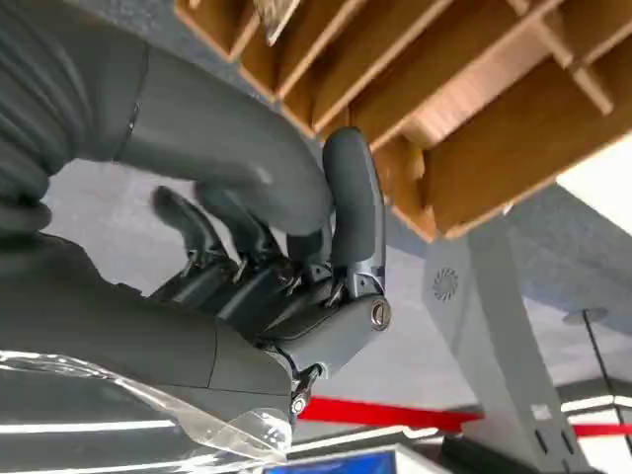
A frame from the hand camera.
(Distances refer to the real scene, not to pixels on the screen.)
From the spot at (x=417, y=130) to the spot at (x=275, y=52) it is 98 mm.
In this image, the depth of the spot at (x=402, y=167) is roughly 260 mm.
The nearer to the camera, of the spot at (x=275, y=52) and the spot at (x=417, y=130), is the spot at (x=275, y=52).
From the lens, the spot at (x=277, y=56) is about 228 mm away.
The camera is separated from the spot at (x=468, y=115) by 251 mm.
